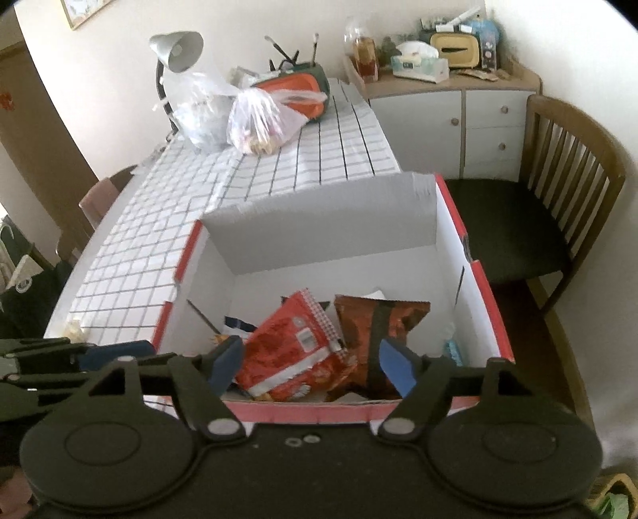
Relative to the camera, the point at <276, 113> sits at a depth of 21.8 inches.
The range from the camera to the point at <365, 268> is 14.1 inches.
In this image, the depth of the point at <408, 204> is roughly 12.1 inches.
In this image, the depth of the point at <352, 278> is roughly 13.9 inches.
